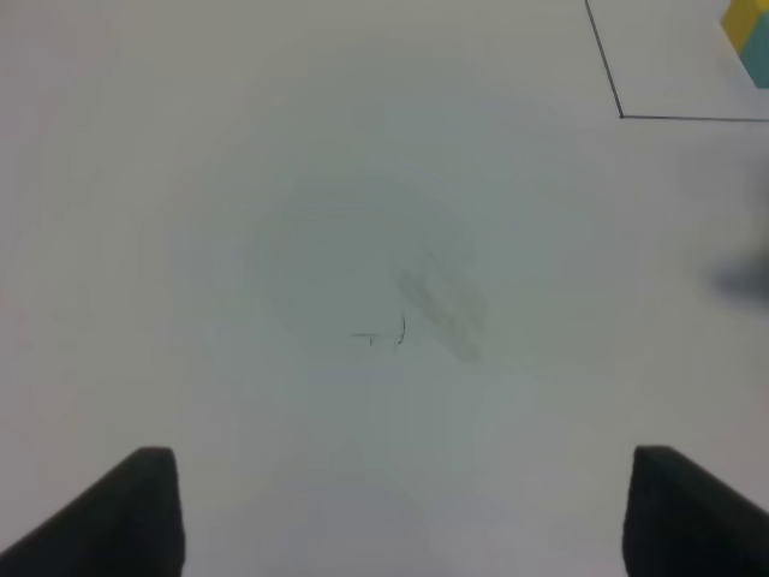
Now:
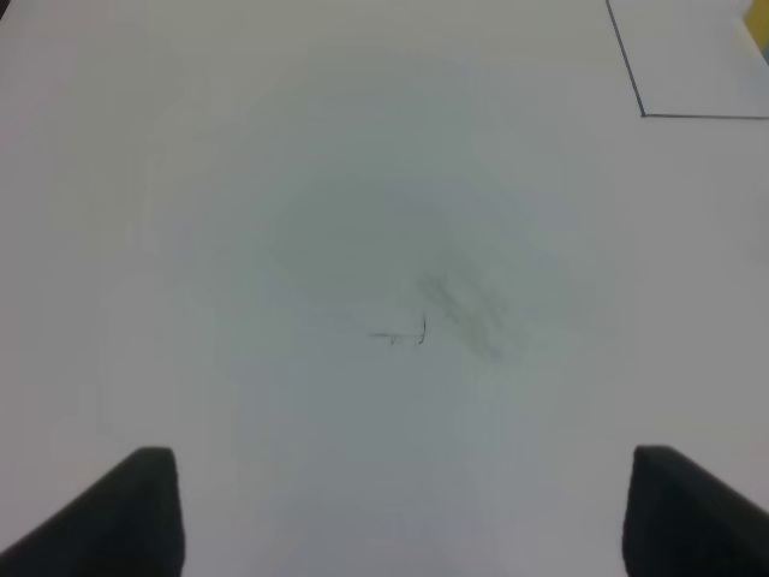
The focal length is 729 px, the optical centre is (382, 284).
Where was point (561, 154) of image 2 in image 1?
[541, 155]
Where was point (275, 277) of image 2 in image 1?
[254, 276]
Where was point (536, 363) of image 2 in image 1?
[514, 363]
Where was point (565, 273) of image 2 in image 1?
[543, 273]
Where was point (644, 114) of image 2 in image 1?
[622, 116]
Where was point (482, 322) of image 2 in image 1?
[461, 322]
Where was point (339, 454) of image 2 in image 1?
[317, 455]
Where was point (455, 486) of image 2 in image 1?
[433, 486]
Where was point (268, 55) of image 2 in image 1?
[248, 53]
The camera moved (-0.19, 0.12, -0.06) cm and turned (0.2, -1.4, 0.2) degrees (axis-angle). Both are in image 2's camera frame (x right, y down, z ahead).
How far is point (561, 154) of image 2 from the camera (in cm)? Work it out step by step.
Match in image 1: (541, 155)
Lens distortion: small
With the camera's turn undone = (541, 155) rotated by (-0.2, 1.4, -0.2) degrees = (559, 156)
Parallax in x = 559 - 561 = -2 px, too small to triangulate
Depth by eye ~ 47.7 cm
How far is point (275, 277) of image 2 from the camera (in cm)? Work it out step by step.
Match in image 1: (254, 276)
Lens distortion: small
With the camera's turn undone = (254, 276) rotated by (-0.2, 1.4, -0.2) degrees = (272, 279)
Parallax in x = 272 - 275 = -3 px, too small to triangulate
Depth by eye ~ 41.8 cm
